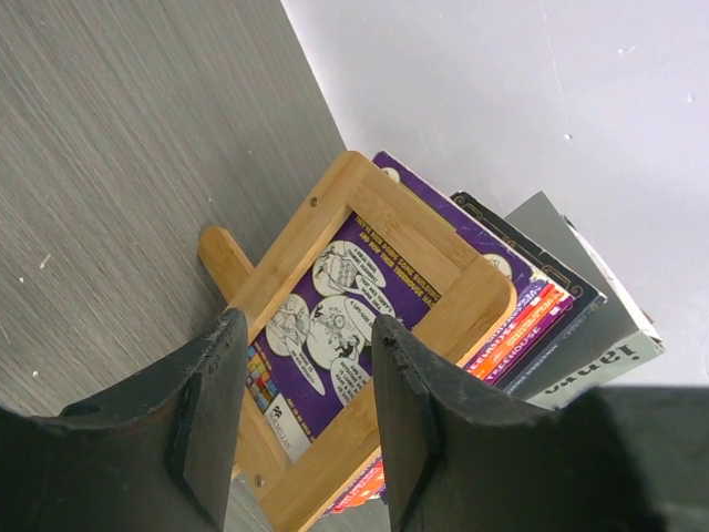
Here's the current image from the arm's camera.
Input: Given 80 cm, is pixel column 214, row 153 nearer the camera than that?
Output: yes
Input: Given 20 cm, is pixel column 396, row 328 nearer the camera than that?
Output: yes
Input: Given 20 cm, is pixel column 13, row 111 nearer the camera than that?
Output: no
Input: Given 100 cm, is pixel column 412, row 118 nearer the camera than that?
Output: yes
